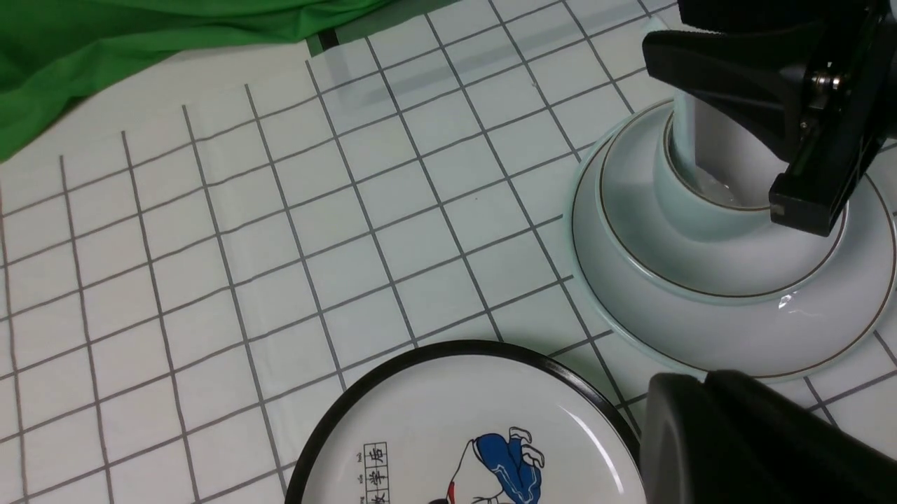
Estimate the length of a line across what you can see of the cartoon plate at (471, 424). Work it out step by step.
True span ~ 15.9 cm
Edges: (320, 422), (624, 422)
Apparent span = 624 - 320 = 304 px
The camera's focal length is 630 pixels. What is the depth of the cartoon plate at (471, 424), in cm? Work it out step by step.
Distance = focal length * true span / apparent span = 630 * 15.9 / 304 = 33.0 cm
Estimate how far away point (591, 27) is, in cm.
45.7
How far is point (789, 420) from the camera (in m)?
0.09
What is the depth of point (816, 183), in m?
0.21
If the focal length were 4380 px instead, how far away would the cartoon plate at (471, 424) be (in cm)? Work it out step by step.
Distance = focal length * true span / apparent span = 4380 * 15.9 / 304 = 229.1 cm
